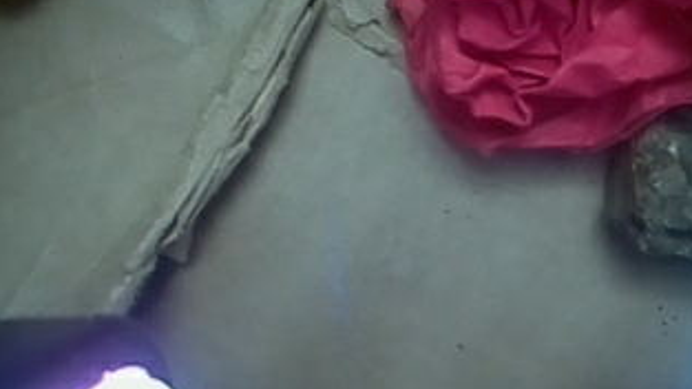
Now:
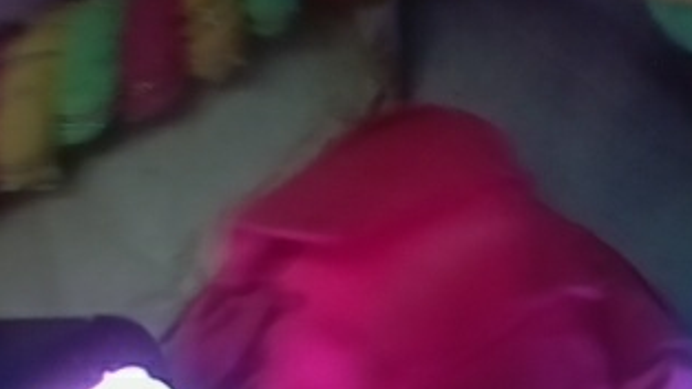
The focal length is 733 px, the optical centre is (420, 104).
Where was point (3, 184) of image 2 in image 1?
out of view
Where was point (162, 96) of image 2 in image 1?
out of view
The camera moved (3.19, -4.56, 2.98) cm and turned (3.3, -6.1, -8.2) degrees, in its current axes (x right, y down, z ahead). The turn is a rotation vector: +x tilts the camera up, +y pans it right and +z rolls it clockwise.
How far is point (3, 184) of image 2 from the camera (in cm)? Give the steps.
Match in image 1: out of view, so can't triangulate
Estimated depth: about 10.1 cm
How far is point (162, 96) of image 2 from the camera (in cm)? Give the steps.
Match in image 1: out of view, so can't triangulate
Estimated depth: about 10.0 cm
